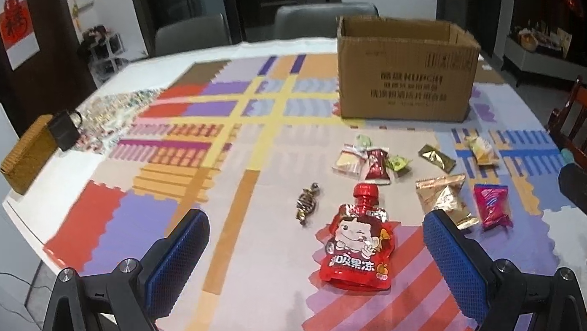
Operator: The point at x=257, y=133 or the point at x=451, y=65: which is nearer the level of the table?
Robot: the point at x=257, y=133
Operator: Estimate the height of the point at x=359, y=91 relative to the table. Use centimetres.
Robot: ~6.3 centimeters
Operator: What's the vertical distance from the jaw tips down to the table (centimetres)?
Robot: ~16.7 centimeters
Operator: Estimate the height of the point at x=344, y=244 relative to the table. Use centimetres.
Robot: ~2.1 centimeters
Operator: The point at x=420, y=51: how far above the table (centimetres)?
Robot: ~13.8 centimeters
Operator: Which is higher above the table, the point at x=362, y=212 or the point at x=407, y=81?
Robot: the point at x=407, y=81
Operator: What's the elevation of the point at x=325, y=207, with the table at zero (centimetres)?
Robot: ~0.0 centimeters
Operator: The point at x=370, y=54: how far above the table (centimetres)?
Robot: ~12.9 centimeters
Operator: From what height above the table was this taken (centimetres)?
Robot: ~27.7 centimeters
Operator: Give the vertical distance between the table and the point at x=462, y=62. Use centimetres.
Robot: ~12.6 centimeters
